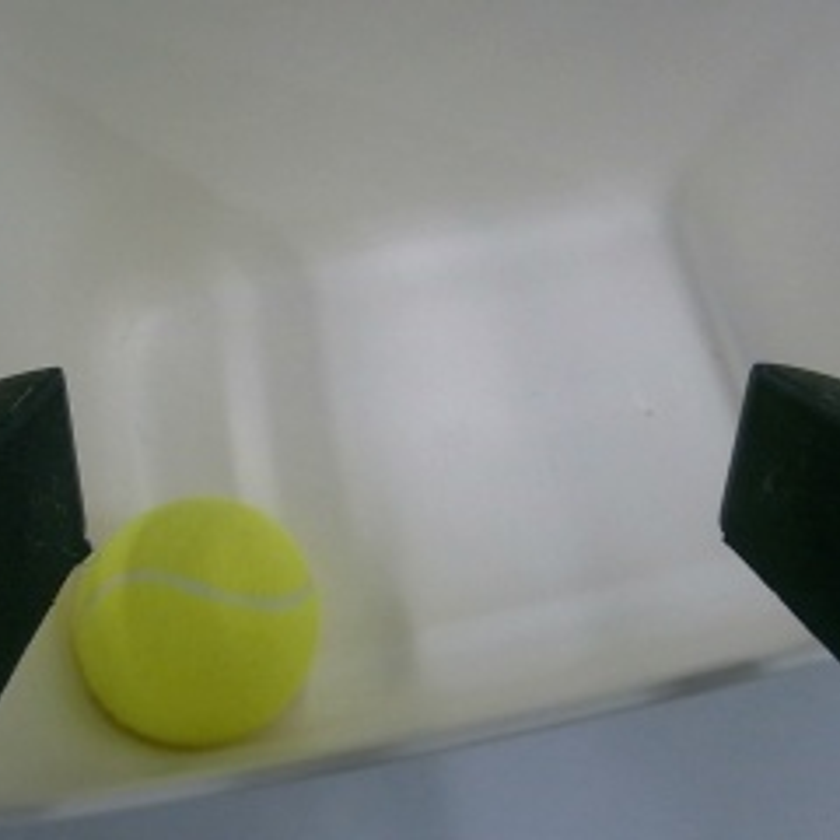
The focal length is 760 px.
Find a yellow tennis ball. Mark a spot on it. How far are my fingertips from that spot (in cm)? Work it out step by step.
Where the fingertips would meet: pixel (408, 463), depth ~ 11.2 cm
Yellow tennis ball: pixel (197, 617), depth ~ 20.5 cm
Forward = object depth - fingertip depth = 20.5 - 11.2 = 9.3 cm
Right of the fingertips ~ -4.9 cm
Down from the fingertips ~ 4.7 cm
Distance = sqrt(forward**2 + right**2 + down**2) = sqrt(9.3**2 + (-4.9)**2 + 4.7**2) = 11.5 cm
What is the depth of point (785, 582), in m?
0.089
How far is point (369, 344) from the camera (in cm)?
29.2
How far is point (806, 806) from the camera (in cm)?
22.6
